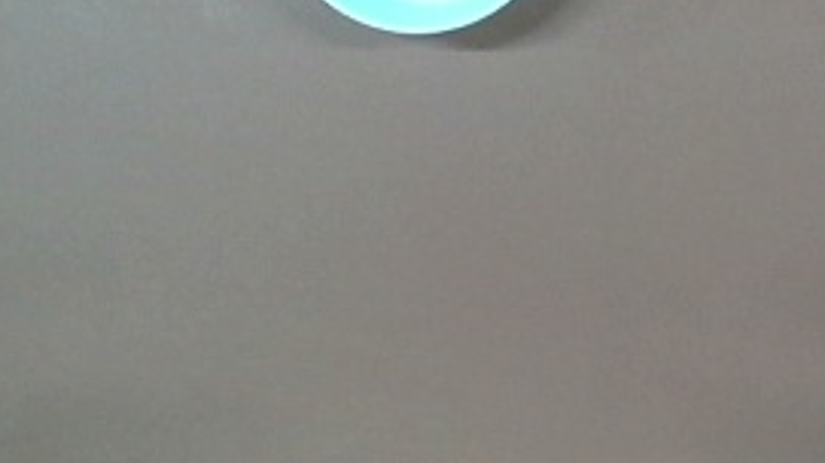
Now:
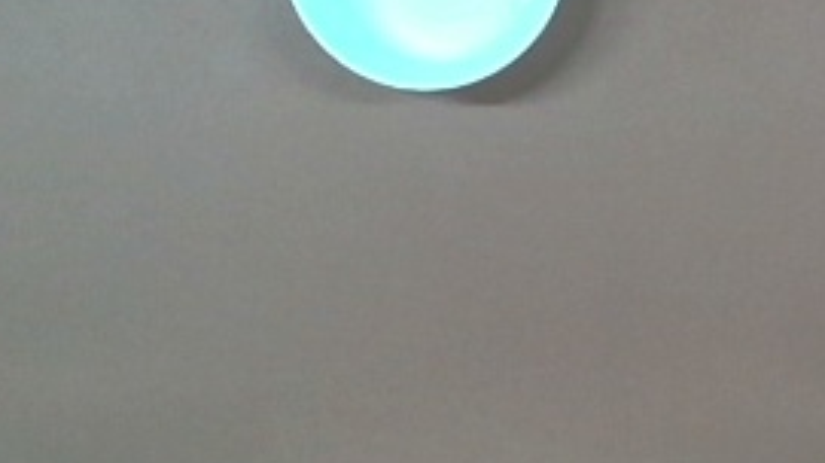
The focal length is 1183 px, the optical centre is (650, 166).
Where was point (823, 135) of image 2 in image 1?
[822, 80]
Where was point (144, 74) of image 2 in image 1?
[130, 18]
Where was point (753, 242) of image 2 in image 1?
[750, 188]
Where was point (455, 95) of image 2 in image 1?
[448, 39]
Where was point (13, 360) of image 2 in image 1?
[1, 309]
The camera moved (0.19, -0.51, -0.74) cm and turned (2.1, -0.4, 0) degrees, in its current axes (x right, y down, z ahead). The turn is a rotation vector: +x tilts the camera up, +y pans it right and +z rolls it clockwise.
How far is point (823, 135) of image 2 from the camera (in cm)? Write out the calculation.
Match in image 1: (822, 80)
Lens distortion: small
With the camera's turn undone = (822, 80) rotated by (-2.1, 0.4, 0) degrees = (830, 123)
Parallax in y = 123 - 135 = -12 px
Pixels from centre = 123 - 166 = -43 px
Depth = (focal length * move down - pixels from centre * move ahead) / parallax = (1183 * (-0.51) - (-43) * (-0.74)) / (-12) = (-603.33 - 31.82) / (-12) = -635.15 / (-12) = 52.9 cm
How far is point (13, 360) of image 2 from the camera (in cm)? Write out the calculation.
Match in image 1: (1, 309)
Lens distortion: small
With the camera's turn undone = (1, 309) rotated by (-2.1, 0.4, 0) degrees = (8, 353)
Parallax in y = 353 - 360 = -7 px, too small to triangulate
Depth by eye ~ 54.4 cm
